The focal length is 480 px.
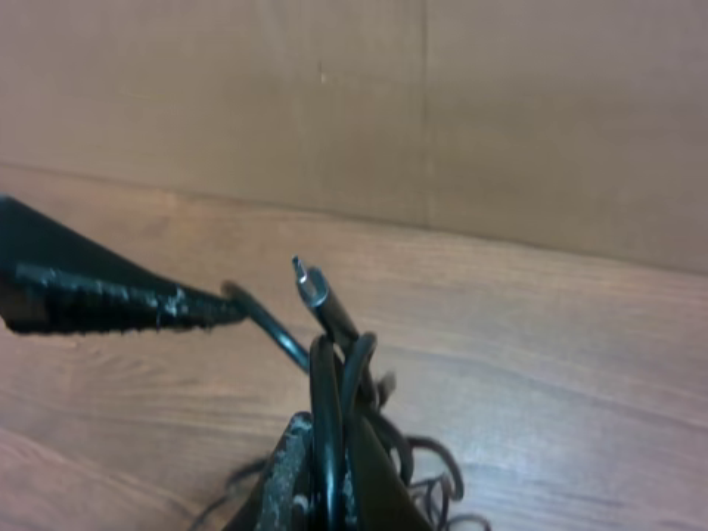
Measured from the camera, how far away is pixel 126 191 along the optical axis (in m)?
0.74

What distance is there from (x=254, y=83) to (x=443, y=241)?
0.29 metres

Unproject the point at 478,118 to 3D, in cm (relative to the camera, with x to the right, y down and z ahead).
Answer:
(11.5, -13.5, 44.3)

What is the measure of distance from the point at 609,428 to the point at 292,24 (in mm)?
477

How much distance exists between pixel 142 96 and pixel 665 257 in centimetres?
62.1

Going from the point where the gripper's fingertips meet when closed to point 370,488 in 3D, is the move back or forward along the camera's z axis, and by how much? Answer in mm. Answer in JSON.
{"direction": "back", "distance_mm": 31}

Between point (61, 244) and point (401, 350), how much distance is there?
1.472ft

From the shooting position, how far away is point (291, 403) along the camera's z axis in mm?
528

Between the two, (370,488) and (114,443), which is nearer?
(370,488)

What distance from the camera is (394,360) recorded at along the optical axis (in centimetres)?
53.4

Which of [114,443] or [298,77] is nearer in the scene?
[298,77]

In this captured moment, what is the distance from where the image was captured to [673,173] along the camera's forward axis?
0.43 m

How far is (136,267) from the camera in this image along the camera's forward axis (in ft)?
0.44

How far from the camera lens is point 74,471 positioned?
1.724ft

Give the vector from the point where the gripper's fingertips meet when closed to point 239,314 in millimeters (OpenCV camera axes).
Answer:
(-35, -18, 61)

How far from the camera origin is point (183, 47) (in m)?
0.47

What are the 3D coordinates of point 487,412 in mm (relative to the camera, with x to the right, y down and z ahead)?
(136, 149, 491)

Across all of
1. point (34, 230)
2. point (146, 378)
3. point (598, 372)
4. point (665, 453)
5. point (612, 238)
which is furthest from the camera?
point (146, 378)

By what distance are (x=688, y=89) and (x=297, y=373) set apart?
17.51 inches

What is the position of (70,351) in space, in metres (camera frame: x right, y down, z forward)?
(-0.368, 0.112, 0.607)

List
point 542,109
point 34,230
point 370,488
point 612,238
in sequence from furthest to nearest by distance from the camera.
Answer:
point 612,238 > point 542,109 > point 34,230 > point 370,488

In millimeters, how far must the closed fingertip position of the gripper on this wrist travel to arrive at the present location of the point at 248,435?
462

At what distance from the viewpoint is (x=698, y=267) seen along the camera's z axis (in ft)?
1.72

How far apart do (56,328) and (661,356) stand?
537 millimetres

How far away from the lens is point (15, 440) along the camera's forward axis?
55.5 cm

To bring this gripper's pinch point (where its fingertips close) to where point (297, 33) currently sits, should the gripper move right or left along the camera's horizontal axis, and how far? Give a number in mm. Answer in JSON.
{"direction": "left", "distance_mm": 47}

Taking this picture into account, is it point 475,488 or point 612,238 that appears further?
point 612,238
